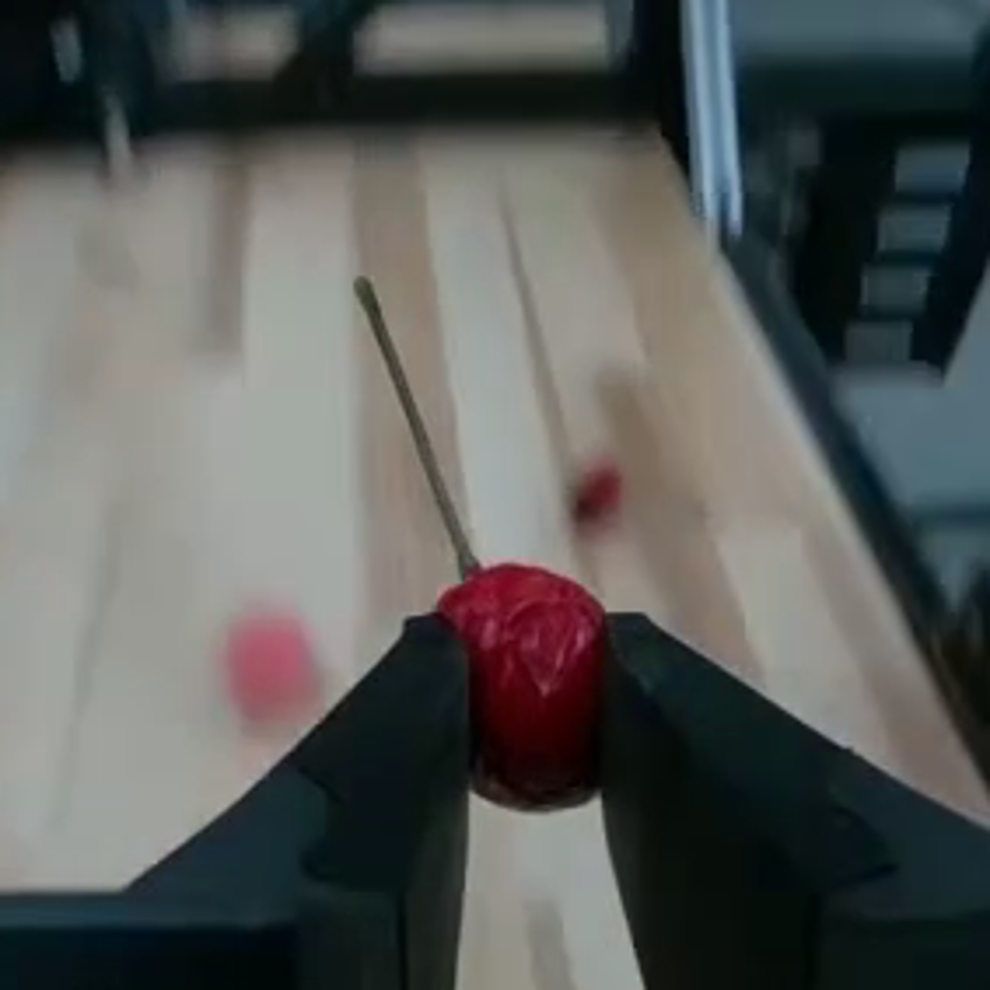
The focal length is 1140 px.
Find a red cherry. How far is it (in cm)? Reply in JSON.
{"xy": [522, 617], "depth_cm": 10.1}
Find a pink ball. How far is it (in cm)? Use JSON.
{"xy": [264, 645], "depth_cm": 36.8}
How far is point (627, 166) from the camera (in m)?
0.637
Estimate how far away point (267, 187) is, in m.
0.616
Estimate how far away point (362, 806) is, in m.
0.067
